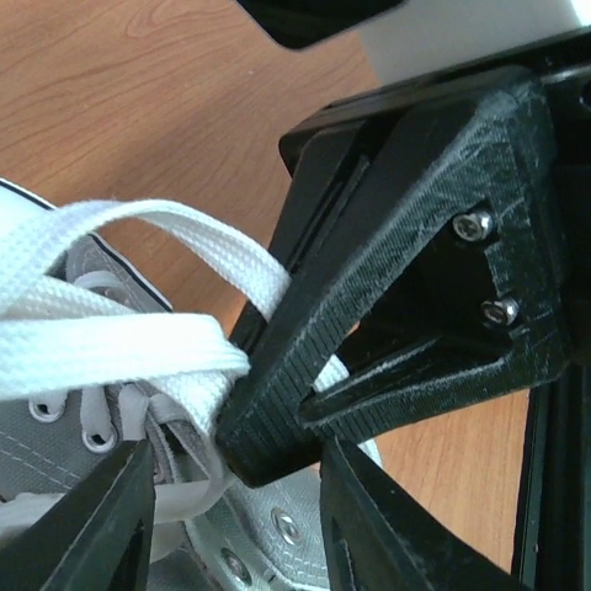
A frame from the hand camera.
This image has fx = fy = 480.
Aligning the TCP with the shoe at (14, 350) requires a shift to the left.
